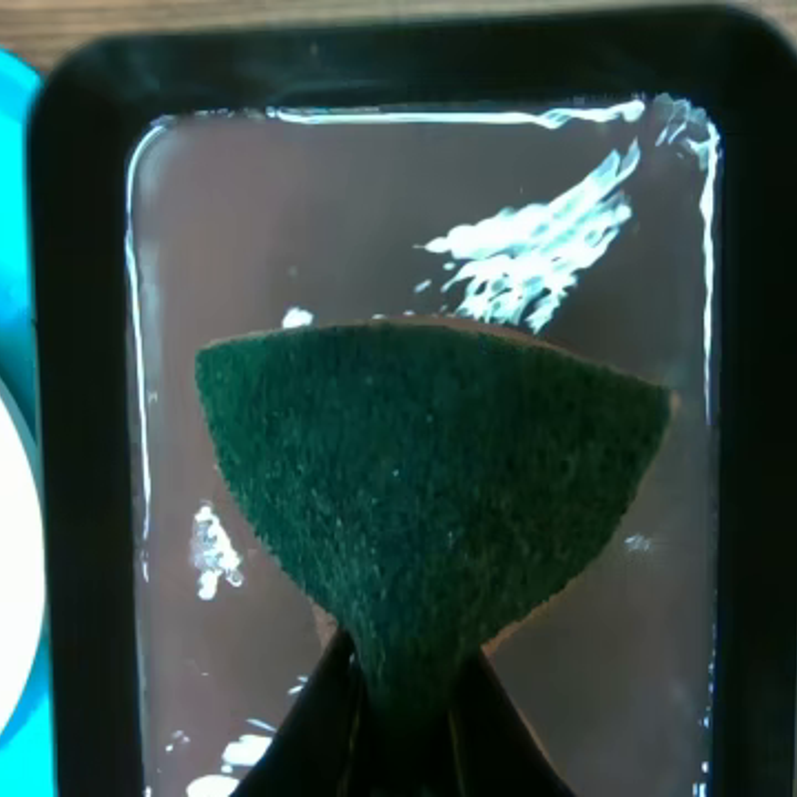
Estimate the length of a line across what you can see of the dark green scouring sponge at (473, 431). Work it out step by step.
Actual size ≈ 4.1 cm
Edge pixels: (280, 559), (582, 360)
Size in pixels = √((582 - 280)² + (559 - 360)²) = 362 px
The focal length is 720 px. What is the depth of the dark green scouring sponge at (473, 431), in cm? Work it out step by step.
Distance = focal length × actual size / size in pixels = 720 × 4.1 / 362 = 8.2 cm
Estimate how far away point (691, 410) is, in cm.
20.3
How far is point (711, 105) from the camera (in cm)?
19.0
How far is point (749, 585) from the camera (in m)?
0.192
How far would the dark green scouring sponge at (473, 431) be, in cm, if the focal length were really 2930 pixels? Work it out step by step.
Distance = focal length × actual size / size in pixels = 2930 × 4.1 / 362 = 33.2 cm
